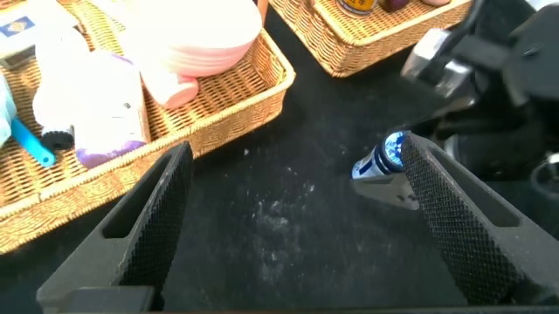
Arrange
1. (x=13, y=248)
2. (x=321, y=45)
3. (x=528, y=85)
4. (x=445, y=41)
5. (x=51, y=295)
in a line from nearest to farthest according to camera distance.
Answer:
1. (x=51, y=295)
2. (x=528, y=85)
3. (x=445, y=41)
4. (x=13, y=248)
5. (x=321, y=45)

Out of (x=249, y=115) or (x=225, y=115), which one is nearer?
(x=225, y=115)

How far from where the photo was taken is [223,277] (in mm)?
283

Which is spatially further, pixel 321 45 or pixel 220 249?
pixel 321 45

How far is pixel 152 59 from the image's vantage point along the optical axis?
292 millimetres

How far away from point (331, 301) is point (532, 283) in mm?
259

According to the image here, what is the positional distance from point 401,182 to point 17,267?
361 millimetres

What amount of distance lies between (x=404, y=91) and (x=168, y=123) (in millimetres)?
351

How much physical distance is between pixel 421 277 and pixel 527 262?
0.29 metres

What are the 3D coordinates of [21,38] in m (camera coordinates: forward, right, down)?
(0.321, -0.290, -0.135)

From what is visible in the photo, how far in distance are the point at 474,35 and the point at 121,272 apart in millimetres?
240

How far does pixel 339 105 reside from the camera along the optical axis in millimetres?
403

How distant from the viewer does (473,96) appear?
0.695ft

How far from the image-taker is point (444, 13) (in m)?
0.44

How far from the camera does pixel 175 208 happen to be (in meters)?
0.10

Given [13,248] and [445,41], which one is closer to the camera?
[445,41]

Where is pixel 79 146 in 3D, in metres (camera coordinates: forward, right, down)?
(0.255, -0.177, -0.008)

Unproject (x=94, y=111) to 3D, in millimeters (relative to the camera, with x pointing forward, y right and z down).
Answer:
(262, -168, -42)

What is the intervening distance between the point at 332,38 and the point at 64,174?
36.1 centimetres

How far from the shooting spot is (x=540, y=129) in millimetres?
178

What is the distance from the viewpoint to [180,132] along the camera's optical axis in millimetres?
269

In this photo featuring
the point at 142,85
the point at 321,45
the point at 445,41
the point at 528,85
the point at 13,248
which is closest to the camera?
the point at 528,85

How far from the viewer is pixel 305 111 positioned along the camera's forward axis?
1.274 ft
